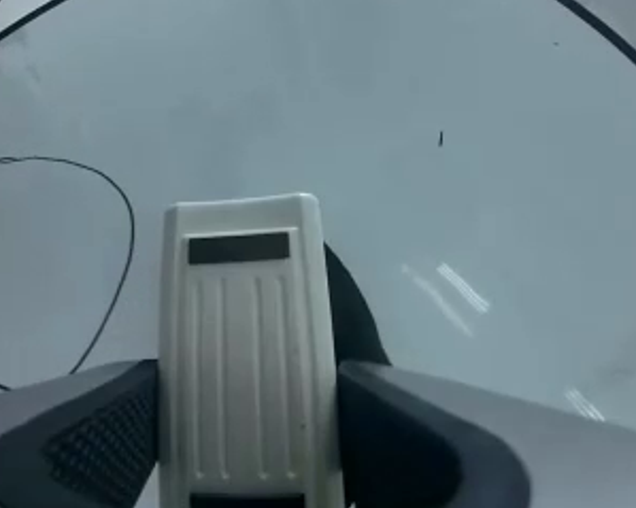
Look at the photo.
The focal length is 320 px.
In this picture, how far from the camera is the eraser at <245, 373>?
0.086 m
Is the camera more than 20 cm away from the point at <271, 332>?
Nope
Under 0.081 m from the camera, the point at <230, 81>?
Nope
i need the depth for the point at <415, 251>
0.153 m
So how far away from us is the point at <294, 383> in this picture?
0.086 m
